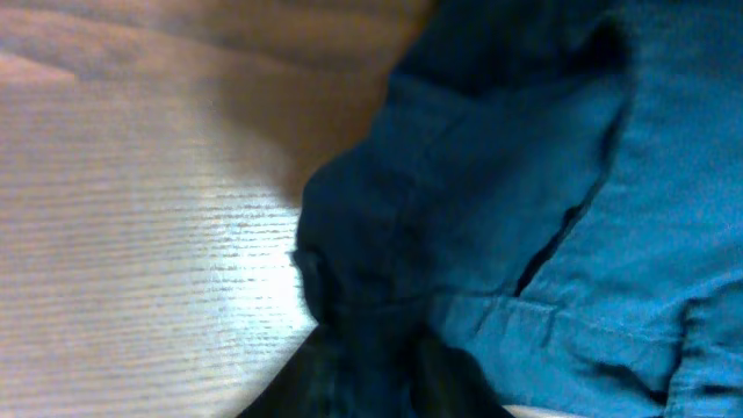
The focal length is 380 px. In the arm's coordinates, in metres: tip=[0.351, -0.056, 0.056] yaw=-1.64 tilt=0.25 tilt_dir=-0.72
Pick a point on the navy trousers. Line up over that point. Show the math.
Navy trousers: pixel (546, 232)
Going straight down, the gripper lands at: (355, 274)
Error right in the picture ~ 0.082 m
Error up in the picture ~ 0.008 m
Picture right, in the arm's axes = (cos(yaw), sin(yaw)) = (cos(-1.64), sin(-1.64)) = (-0.069, -0.998)
Picture up, in the arm's axes = (-sin(yaw), cos(yaw)) = (0.998, -0.069)
Move = error right * picture right + error up * picture up = 0.082 * (-0.069, -0.998) + 0.008 * (0.998, -0.069) = (0.002, -0.082) m
Target = tip + move = (0.351, -0.056) + (0.002, -0.082) = (0.353, -0.138) m
Distance to move = sqrt(0.002**2 + (-0.082)**2) = 0.082 m
Already lined up (within 0.02 m)? 0.082 >= 0.02, so no
